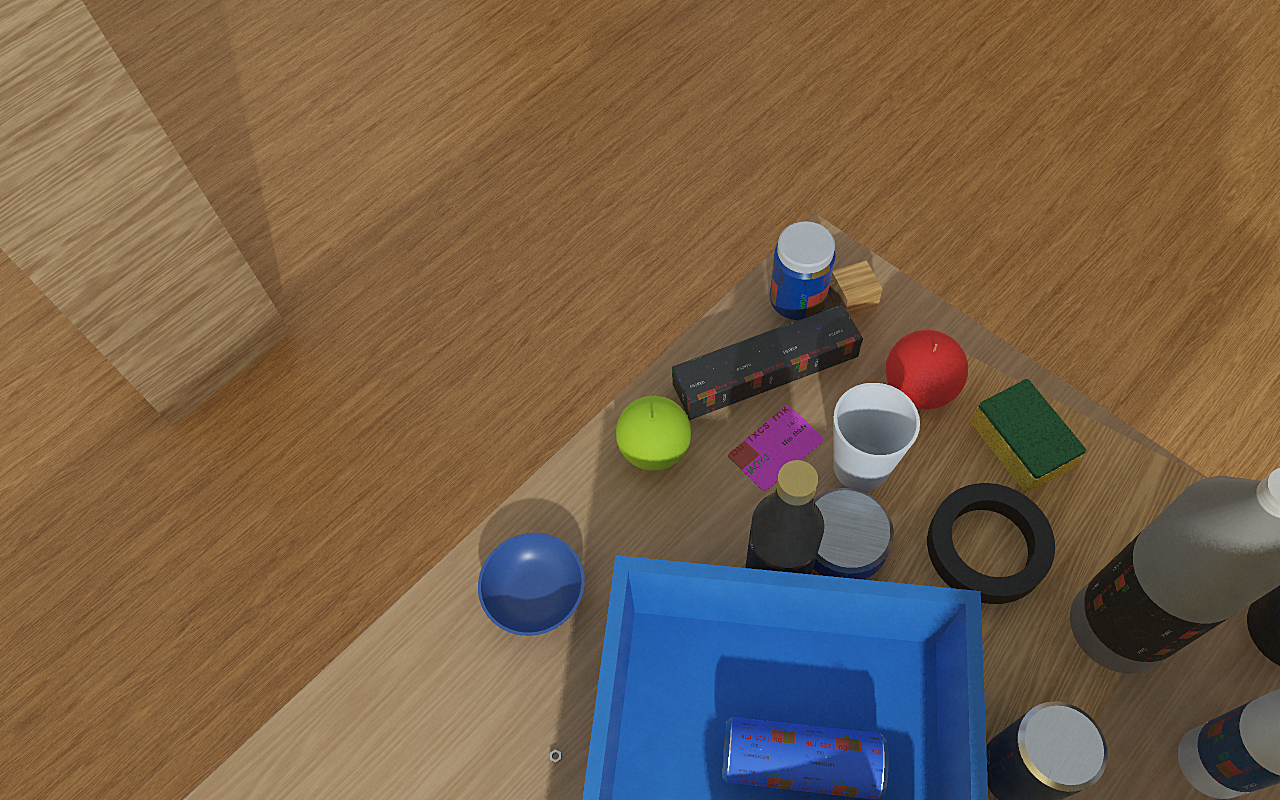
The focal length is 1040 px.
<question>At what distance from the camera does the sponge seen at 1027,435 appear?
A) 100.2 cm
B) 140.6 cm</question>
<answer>A) 100.2 cm</answer>
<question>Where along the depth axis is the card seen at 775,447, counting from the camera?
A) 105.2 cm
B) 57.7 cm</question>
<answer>A) 105.2 cm</answer>
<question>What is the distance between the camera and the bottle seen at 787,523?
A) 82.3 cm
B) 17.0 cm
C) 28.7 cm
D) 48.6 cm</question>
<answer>A) 82.3 cm</answer>
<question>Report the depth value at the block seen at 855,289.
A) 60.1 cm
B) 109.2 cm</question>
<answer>B) 109.2 cm</answer>
